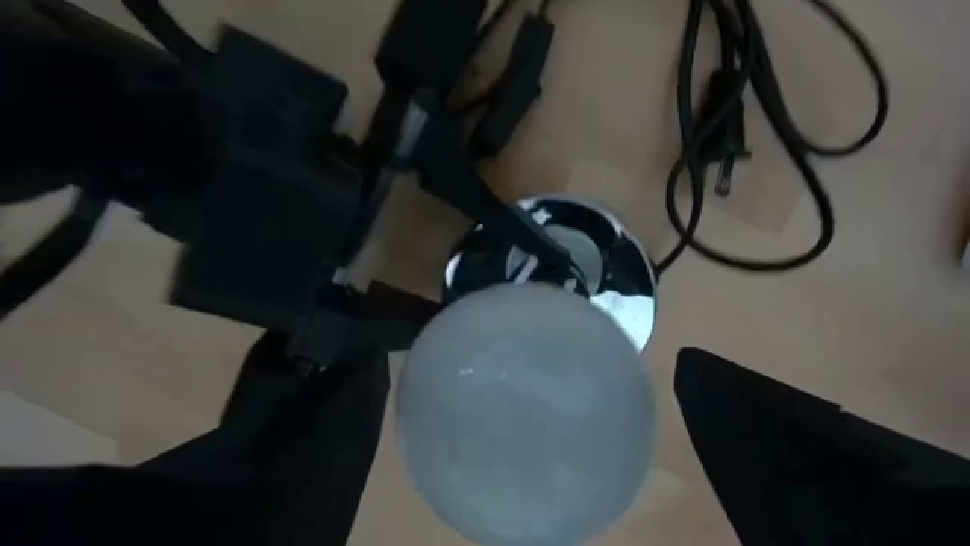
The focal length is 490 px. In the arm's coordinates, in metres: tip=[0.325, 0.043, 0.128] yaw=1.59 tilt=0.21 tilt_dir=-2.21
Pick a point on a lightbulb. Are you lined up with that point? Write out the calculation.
Lightbulb: pixel (476, 429)
Spot straight below the gripper: (556, 250)
Gap right in the picture ≈ -0.010 m
Gap up in the picture ≈ -0.008 m
Picture right, in the arm's axes = (cos(yaw), sin(yaw)) = (cos(1.59), sin(1.59)) = (-0.019, 1.000)
Picture up, in the arm's axes = (-sin(yaw), cos(yaw)) = (-1.000, -0.019)
Move = gap right × picture right + gap up × picture up = -0.010 × (-0.019, 1.000) + (-0.008) × (-1.000, -0.019) = (0.008, -0.010) m
New position = tip + move = (0.325, 0.043) + (0.008, -0.010) = (0.333, 0.033) m
Length of the move = √(0.008² + (-0.010)²) = 0.013 m
Lined up (within 0.02 m)? 0.013 < 0.02, so yes
